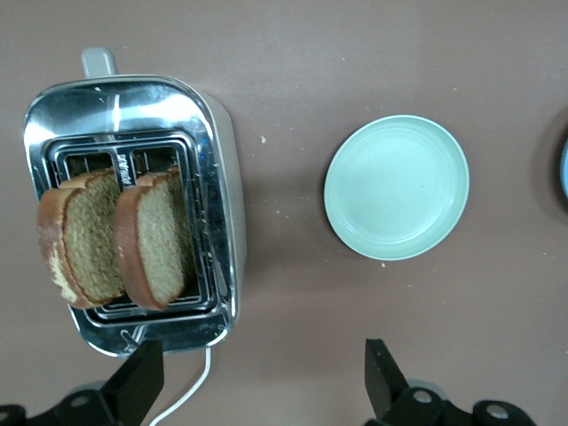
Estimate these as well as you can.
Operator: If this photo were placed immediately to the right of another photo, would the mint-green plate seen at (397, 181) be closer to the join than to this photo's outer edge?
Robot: no
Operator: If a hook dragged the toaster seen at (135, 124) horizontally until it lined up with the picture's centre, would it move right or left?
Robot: right
